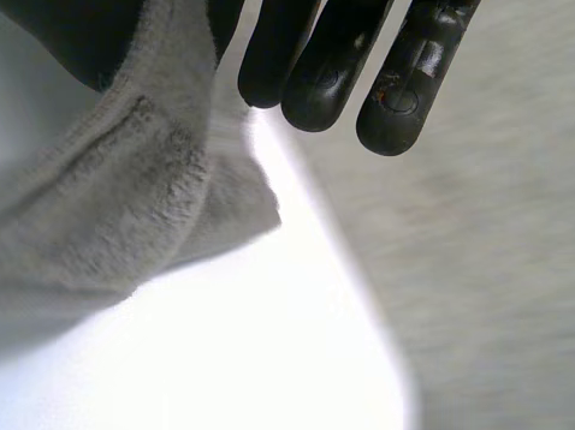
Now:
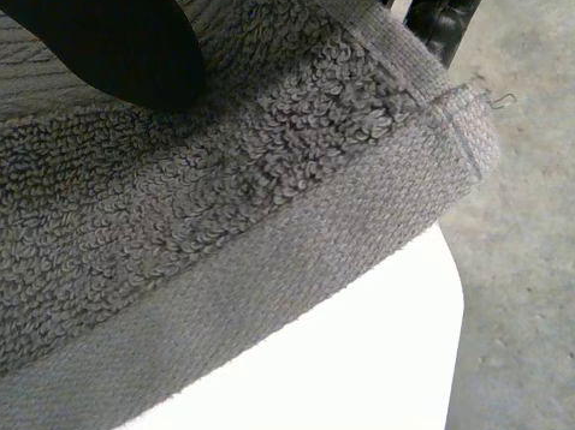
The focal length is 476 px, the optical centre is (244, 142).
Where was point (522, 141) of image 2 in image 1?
[454, 261]
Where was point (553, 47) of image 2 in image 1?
[470, 184]
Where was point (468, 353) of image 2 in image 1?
out of view
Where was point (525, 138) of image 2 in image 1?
[456, 259]
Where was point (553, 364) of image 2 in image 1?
out of view
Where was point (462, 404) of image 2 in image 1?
out of view
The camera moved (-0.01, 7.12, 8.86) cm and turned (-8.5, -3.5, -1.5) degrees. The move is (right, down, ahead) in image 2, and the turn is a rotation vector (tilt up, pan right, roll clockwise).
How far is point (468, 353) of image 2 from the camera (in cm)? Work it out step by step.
Same point in image 1: out of view, so can't triangulate
Depth ≈ 60.2 cm
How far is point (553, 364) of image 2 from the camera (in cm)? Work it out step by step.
Same point in image 1: out of view, so can't triangulate
Depth ≈ 55.8 cm
